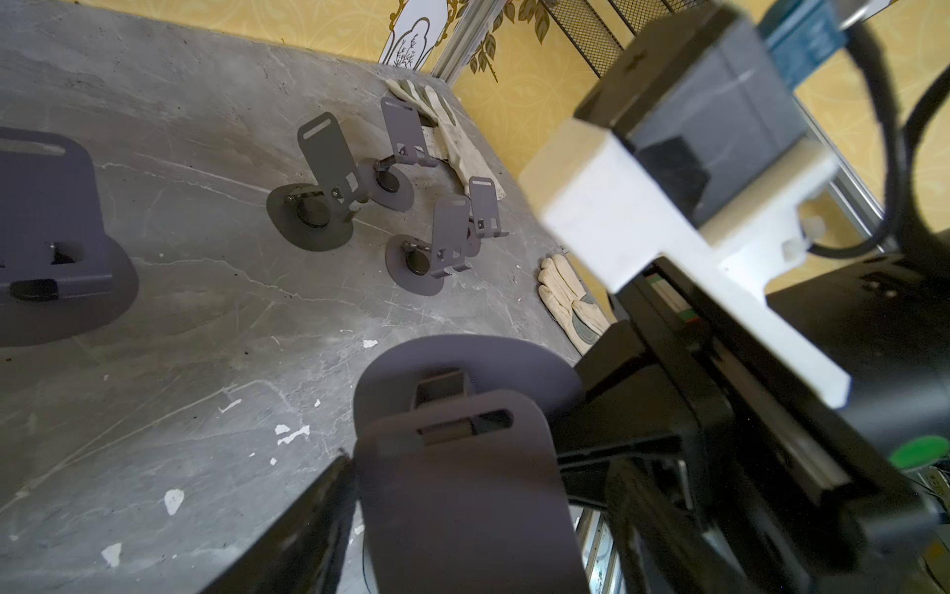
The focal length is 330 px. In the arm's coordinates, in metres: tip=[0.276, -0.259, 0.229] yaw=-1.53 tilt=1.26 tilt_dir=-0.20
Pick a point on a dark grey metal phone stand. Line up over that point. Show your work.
Dark grey metal phone stand: at (311, 213)
Going straight down, the gripper lands at: (477, 475)
Offset right in the picture ≈ -0.071 m
Offset up in the picture ≈ 0.265 m
Picture right, in the arm's axes = (cos(yaw), sin(yaw)) = (cos(-1.53), sin(-1.53)) = (0.041, -0.999)
Picture up, in the arm's axes = (-sin(yaw), cos(yaw)) = (0.999, 0.041)
Move = offset right · picture right + offset up · picture up = -0.071 · (0.041, -0.999) + 0.265 · (0.999, 0.041) = (0.262, 0.082) m
Goal = tip + move = (0.276, -0.259) + (0.262, 0.082) = (0.538, -0.177) m
Distance to move = √(0.262² + 0.082²) = 0.275 m
Already lined up (within 0.02 m)? 0.275 ≥ 0.02, so no
